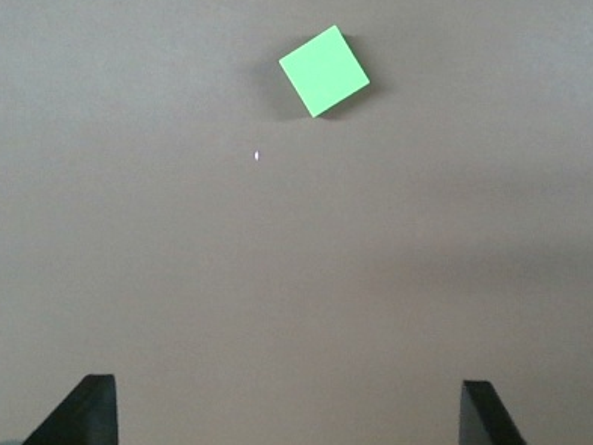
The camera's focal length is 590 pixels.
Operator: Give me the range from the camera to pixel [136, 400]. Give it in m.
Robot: About 0.662 meters from the camera.
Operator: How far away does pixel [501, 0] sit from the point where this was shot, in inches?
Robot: Close to 22.1 inches.
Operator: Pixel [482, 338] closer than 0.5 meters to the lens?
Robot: Nope.
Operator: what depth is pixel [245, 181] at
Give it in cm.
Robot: Its depth is about 60.8 centimeters.
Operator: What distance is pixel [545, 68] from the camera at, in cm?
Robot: Roughly 57.1 centimeters from the viewpoint.
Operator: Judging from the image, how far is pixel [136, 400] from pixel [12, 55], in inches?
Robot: That's roughly 15.2 inches.
